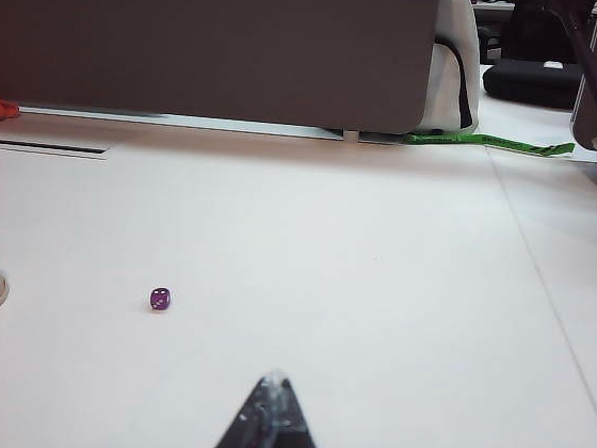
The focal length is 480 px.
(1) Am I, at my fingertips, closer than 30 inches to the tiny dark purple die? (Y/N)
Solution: Y
